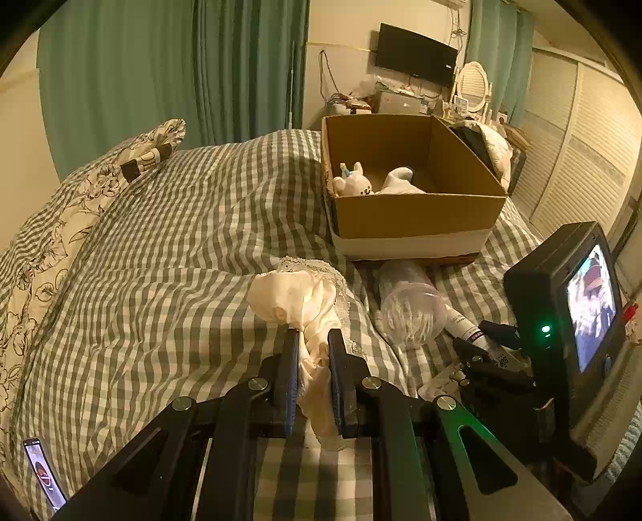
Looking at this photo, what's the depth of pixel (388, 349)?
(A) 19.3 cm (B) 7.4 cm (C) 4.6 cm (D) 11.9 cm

(A) 19.3 cm

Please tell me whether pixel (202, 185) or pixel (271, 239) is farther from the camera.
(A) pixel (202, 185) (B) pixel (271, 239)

(A) pixel (202, 185)

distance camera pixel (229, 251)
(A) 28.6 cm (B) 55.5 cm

(A) 28.6 cm

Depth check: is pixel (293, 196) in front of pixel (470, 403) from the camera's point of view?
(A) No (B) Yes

(A) No

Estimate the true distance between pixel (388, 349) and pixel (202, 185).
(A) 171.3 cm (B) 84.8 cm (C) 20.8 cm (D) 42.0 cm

(D) 42.0 cm

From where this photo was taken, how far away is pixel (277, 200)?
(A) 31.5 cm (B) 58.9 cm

(A) 31.5 cm

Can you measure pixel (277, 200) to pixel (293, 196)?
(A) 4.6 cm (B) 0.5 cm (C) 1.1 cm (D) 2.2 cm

(D) 2.2 cm

